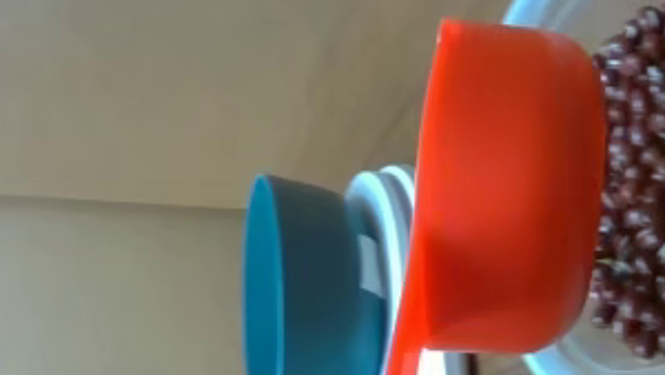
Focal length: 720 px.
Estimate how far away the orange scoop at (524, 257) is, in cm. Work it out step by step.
Real size ≈ 3.1 cm
Edge pixels: (411, 242), (591, 267)
Size in the image = sqrt((591 - 411)^2 + (267 - 242)^2) = 182 px
Distance from the camera = focal length * real size / size in the image = 720 * 3.1 / 182 = 12.3 cm
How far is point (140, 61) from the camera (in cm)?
73.7
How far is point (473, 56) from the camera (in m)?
0.12
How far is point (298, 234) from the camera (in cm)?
39.2
